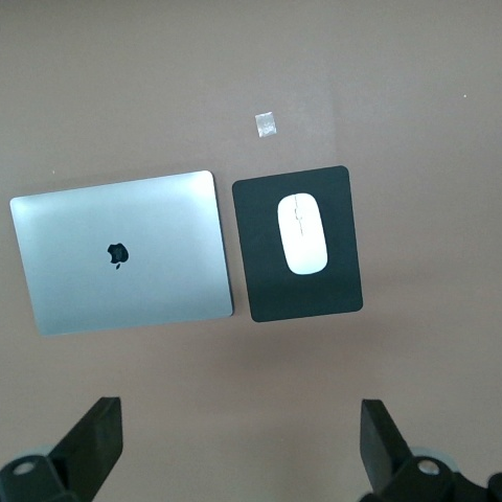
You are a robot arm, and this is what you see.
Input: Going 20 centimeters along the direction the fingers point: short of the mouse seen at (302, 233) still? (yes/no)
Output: Yes.
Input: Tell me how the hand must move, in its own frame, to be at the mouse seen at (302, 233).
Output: Right 5.9 centimeters, up 5.7 centimeters, forward 41.8 centimeters.
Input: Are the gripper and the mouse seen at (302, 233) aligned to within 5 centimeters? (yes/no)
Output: No.
